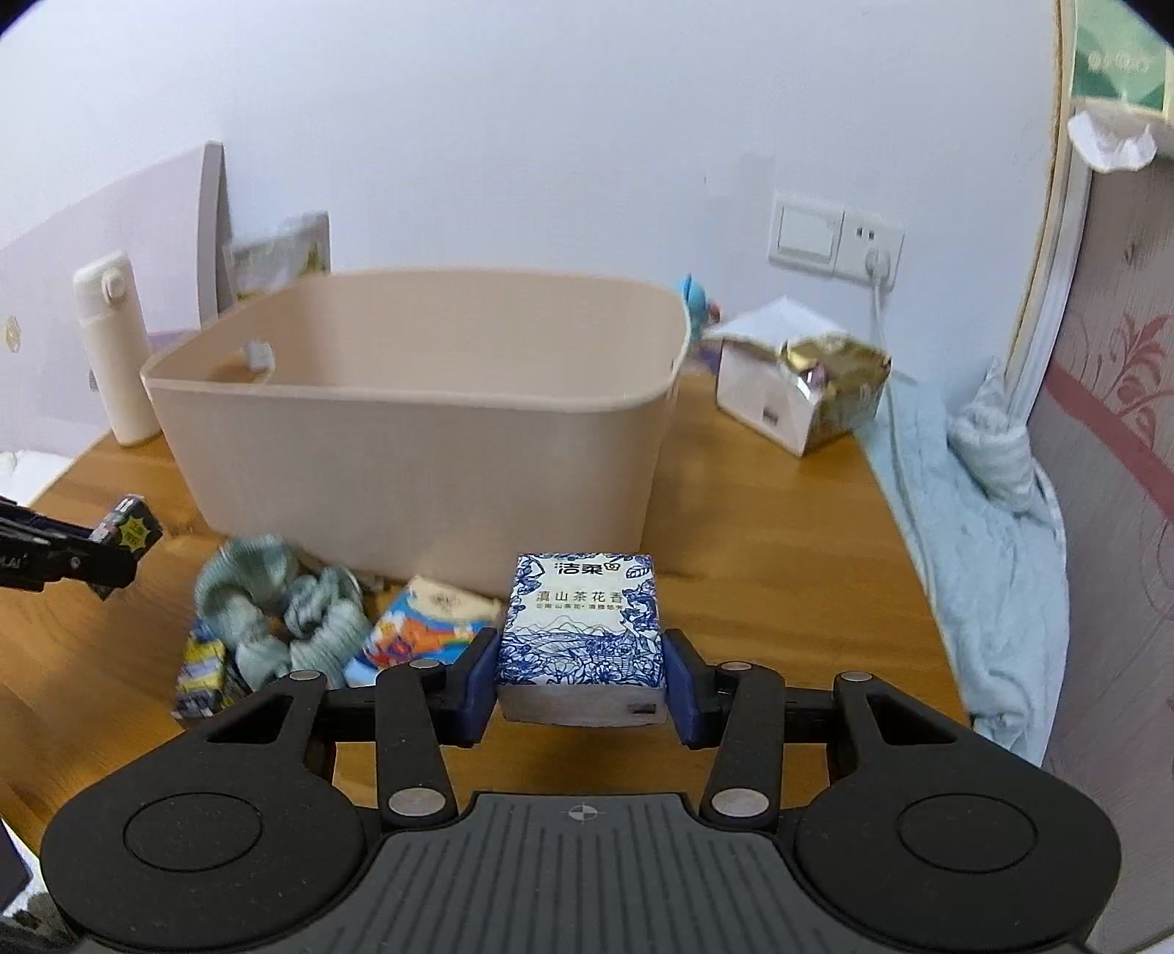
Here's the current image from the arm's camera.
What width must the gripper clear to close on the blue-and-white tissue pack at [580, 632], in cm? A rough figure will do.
4 cm.

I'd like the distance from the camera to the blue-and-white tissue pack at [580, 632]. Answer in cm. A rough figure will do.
14 cm.

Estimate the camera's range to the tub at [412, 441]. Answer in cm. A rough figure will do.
20 cm.

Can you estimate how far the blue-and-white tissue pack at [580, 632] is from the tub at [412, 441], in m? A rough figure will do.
0.11 m.

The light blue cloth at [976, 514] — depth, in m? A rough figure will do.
0.46 m.

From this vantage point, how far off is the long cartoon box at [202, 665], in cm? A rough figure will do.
20 cm.

